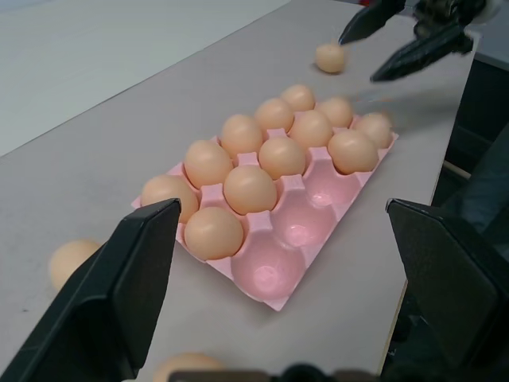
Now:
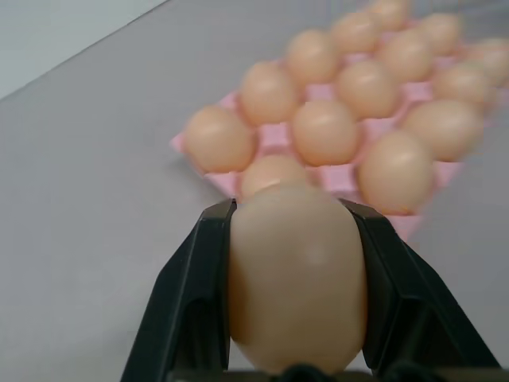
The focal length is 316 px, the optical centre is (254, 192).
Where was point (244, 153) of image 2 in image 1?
[188, 209]
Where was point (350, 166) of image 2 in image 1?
[270, 213]
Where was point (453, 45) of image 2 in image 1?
[349, 119]
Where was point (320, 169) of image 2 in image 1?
[246, 217]
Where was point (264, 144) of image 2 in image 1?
[204, 201]
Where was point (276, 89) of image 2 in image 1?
[212, 159]
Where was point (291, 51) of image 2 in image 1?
[224, 130]
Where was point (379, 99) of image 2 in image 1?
[290, 162]
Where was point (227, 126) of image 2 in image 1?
[174, 189]
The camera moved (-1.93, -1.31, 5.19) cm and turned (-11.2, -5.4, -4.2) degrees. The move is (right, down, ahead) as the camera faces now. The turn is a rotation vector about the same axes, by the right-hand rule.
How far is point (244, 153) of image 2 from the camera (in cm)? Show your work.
Match in image 1: (188, 209)
Lens distortion: small
Without the rotation = (188, 209) rotated by (11.2, 5.4, 4.2) degrees = (219, 143)
Disparity in x = 219 - 244 = -25 px
Pixels from centre = 219 - 254 = -35 px
Depth = (focal length · move right - pixels from centre · move ahead) / disparity = (316 · (-1.93) - (-35) · 5.19) / (-25) = (-609.88 - (-181.65)) / (-25) = -428.23 / (-25) = 17.1 cm
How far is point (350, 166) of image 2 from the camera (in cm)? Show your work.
Match in image 1: (270, 213)
Lens distortion: small
Without the rotation = (270, 213) rotated by (11.2, 5.4, 4.2) degrees = (301, 153)
Disparity in x = 301 - 350 = -49 px
Pixels from centre = 301 - 254 = 47 px
Depth = (focal length · move right - pixels from centre · move ahead) / disparity = (316 · (-1.93) - 47 · 5.19) / (-49) = (-609.88 - 243.93) / (-49) = -853.81 / (-49) = 17.4 cm
